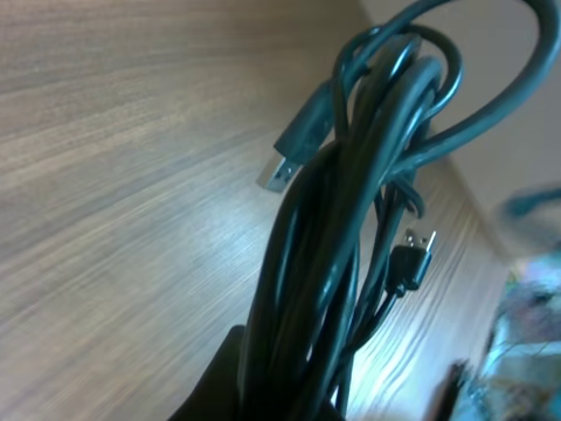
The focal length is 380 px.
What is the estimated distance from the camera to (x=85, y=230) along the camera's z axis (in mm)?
342

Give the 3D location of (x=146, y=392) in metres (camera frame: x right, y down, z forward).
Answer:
(-0.120, 0.163, 0.333)

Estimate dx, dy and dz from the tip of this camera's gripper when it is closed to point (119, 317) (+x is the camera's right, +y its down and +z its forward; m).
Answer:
(-0.141, 0.064, 0.243)

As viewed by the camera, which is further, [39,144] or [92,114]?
[92,114]

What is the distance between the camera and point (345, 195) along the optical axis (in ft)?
0.237

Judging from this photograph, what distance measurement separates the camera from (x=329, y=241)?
70mm

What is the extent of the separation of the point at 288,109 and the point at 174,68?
0.184 m

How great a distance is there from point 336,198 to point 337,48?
0.726 m

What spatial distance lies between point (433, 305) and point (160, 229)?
0.495 metres

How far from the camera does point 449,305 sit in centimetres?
69.7

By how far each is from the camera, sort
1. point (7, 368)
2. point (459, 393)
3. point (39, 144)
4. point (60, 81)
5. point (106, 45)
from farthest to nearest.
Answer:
point (459, 393), point (106, 45), point (60, 81), point (39, 144), point (7, 368)

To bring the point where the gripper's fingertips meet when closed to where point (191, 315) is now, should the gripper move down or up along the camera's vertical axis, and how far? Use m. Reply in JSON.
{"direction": "down", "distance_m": 0.073}

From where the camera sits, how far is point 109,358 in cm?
32.2

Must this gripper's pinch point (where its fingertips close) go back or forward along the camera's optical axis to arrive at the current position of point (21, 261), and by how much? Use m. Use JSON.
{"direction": "forward", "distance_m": 0.207}

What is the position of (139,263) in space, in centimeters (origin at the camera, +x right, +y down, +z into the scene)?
(-13.8, 5.2, 36.5)

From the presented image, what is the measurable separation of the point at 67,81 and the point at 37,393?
0.947 feet

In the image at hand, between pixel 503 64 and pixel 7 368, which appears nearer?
pixel 7 368

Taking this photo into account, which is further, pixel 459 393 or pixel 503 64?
pixel 503 64

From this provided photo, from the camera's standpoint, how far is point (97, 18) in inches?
16.41

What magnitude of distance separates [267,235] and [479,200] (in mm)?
644

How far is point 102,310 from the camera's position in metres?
0.330

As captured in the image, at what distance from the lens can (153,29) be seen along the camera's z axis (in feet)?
1.518

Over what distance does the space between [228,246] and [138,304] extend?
122 mm

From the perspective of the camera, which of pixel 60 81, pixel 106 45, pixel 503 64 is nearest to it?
pixel 60 81

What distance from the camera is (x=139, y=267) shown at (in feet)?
1.192

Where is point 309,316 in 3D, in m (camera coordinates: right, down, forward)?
(0.005, 0.019, 0.068)

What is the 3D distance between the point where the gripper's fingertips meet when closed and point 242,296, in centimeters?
34.1
